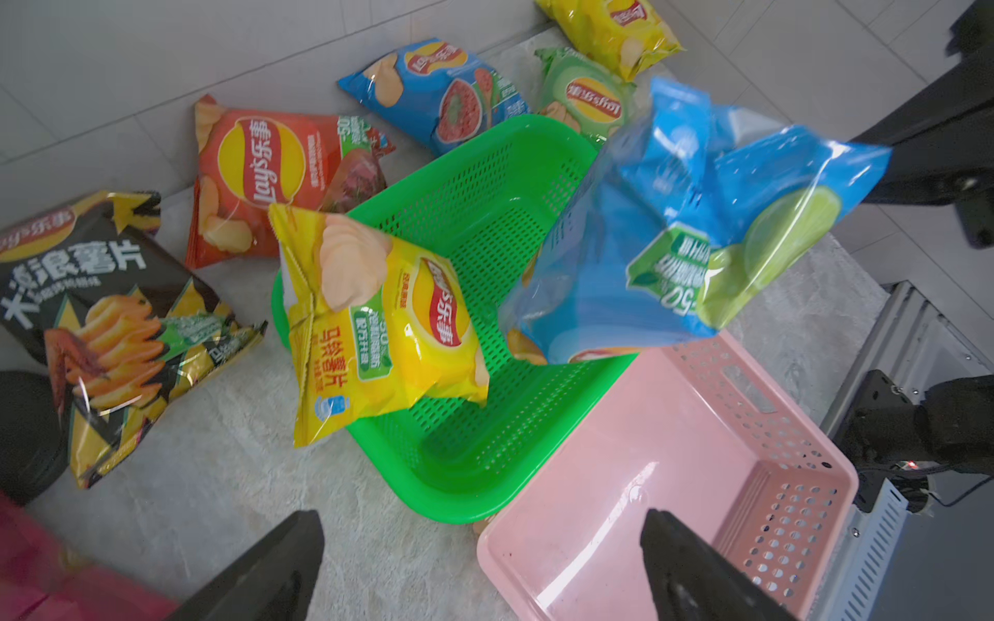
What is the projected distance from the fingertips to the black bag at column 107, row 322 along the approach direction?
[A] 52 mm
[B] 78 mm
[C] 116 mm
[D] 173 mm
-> D
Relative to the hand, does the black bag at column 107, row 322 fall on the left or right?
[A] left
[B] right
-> A
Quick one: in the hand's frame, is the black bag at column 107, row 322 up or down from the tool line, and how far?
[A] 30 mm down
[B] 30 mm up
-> A
